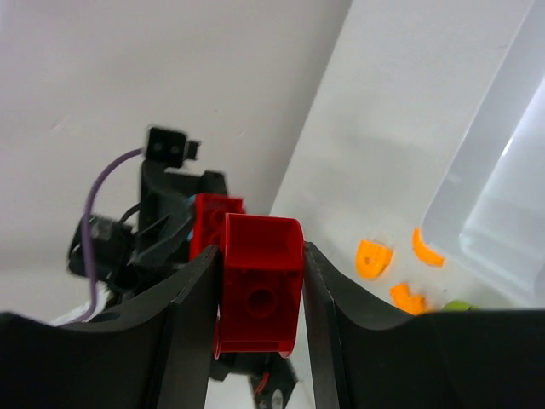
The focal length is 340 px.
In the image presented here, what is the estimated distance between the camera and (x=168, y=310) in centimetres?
7.7

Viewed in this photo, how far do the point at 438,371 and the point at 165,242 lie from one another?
0.248 meters

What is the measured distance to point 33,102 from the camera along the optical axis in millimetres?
591

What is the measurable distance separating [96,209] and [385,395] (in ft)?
2.414

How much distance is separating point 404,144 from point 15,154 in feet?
2.168

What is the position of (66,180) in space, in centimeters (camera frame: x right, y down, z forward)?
(-40.2, -5.2, 64.7)

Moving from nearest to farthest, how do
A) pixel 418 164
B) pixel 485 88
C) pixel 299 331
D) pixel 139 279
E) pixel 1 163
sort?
pixel 485 88, pixel 418 164, pixel 139 279, pixel 299 331, pixel 1 163

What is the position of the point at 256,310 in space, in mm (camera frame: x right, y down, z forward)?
(-6, 38, 124)

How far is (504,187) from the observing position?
0.812 feet

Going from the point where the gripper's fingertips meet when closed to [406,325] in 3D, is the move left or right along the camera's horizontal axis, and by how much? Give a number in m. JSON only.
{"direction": "right", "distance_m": 0.020}

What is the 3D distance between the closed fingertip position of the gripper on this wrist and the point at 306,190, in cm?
43.6

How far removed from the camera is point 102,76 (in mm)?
609

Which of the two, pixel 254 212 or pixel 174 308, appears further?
pixel 254 212

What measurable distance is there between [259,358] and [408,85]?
41.7 centimetres

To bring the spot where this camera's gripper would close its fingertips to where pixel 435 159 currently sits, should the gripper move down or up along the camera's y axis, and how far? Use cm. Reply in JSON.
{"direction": "up", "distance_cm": 6.5}

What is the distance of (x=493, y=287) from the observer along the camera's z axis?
23.6 centimetres

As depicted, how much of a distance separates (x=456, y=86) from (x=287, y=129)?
445 millimetres

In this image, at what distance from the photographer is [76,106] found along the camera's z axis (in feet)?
2.007

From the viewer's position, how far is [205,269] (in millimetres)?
109

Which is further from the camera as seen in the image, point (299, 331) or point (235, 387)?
point (235, 387)

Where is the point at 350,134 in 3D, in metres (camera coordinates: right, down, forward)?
(0.112, -0.106, 0.492)

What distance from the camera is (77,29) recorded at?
57.8 cm

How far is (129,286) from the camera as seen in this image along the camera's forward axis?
38.6 cm

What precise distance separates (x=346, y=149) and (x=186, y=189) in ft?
0.840

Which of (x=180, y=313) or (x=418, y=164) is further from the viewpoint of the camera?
(x=418, y=164)

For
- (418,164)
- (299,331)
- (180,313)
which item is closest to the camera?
(180,313)

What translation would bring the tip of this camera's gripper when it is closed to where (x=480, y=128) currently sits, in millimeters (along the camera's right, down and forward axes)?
(157, -77, 95)
